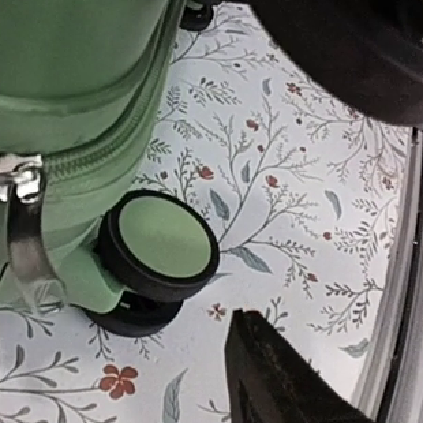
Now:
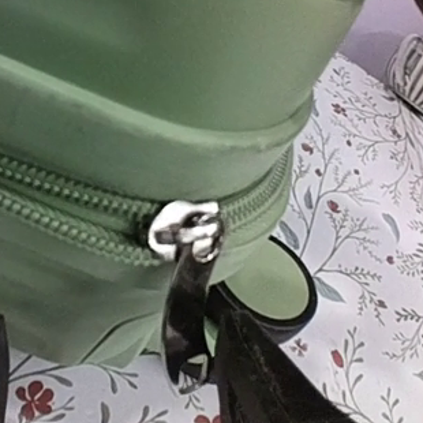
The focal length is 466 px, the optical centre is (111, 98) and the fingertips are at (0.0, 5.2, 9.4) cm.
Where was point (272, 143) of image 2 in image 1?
[76, 109]
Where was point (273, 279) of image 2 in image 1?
[174, 239]
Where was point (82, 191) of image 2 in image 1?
out of view
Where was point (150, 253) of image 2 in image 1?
out of view
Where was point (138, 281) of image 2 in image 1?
out of view
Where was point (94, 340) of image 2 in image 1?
out of view
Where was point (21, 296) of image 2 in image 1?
out of view
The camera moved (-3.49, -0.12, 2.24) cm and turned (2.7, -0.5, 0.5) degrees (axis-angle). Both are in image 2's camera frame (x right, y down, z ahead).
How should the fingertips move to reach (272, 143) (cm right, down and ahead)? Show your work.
In image 1: (76, 109)
Lens distortion: small
With the camera's turn undone = (76, 109) rotated by (-2.7, 0.5, -0.5) degrees = (80, 131)
Shift in x = 80 - 272 = -192 px
Pixels from centre = 80 - 111 = -31 px
Depth = (focal length * move right - pixels from centre * move ahead) / shift = (466 * (-3.49) - (-31) * 2.24) / (-192) = (-1626.34 - (-69.44)) / (-192) = -1556.9 / (-192) = 8.1 cm
Right of the camera = (x - centre x) * depth / focal length = (272 - 111) * 8.1 / 466 = 2.8 cm
Down from the camera = (y - centre y) * depth / focal length = (143 - 98) * 8.1 / 466 = 0.8 cm
Offset = (right, down, depth) - fingertips = (2.8, 0.8, 8.1) - (0.0, 5.2, 9.4) = (2.8, -4.4, -1.3) cm
Between the fingers? no
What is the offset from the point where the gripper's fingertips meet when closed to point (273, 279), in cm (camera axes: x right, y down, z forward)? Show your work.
In image 1: (174, 239)
Lens distortion: too large to triangulate
Estimated depth ~ 16.6 cm
Right of the camera ~ 6.4 cm
Down from the camera ~ 7.1 cm
Offset = (right, down, depth) - fingertips = (6.4, 7.1, 16.6) - (0.0, 5.2, 9.4) = (6.4, 1.9, 7.2) cm
Between the fingers? no
